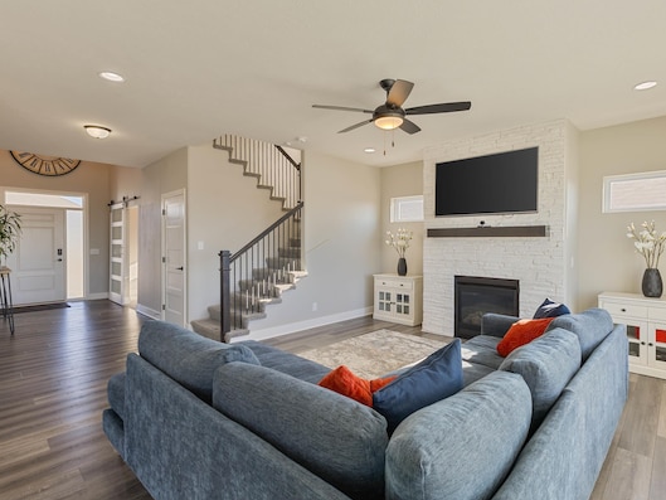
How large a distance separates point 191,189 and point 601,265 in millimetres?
5553

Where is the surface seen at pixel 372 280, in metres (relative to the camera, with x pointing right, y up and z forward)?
(0.75, -0.57, 6.89)

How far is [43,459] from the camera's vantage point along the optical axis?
2.43 m

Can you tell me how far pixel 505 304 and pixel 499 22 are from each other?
11.1 feet

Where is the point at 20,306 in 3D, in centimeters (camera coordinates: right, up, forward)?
(-616, -112, 764)

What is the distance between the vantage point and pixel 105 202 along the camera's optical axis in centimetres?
887

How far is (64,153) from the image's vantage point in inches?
232

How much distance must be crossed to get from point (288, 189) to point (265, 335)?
2792mm

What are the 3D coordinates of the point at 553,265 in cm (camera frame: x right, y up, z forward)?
(256, -17, 413)

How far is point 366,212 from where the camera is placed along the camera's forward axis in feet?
22.1

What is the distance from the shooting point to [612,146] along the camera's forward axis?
422 centimetres

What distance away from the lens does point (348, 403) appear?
1.15m

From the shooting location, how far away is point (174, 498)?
166cm

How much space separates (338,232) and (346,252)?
0.41m

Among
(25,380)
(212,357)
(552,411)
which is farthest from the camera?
(25,380)

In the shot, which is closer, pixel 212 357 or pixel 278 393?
pixel 278 393

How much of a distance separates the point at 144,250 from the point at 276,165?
9.82 ft

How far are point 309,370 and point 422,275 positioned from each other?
162 inches

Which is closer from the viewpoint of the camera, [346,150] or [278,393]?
[278,393]

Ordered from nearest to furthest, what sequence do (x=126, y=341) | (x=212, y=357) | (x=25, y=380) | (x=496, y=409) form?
1. (x=496, y=409)
2. (x=212, y=357)
3. (x=25, y=380)
4. (x=126, y=341)

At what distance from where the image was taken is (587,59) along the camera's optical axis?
8.89ft

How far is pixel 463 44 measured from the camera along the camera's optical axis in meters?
2.55
